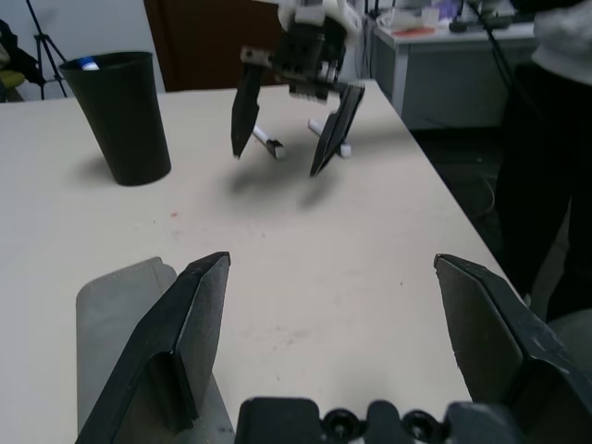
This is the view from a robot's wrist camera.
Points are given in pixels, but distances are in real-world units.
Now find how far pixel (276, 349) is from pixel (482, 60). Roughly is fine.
193 centimetres.
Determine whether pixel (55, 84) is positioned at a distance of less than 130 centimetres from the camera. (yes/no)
No.
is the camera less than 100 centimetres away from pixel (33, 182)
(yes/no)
Yes.
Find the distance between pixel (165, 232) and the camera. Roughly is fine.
30 centimetres.
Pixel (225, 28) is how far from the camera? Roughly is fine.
181 centimetres.
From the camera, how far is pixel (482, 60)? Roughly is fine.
169 centimetres.
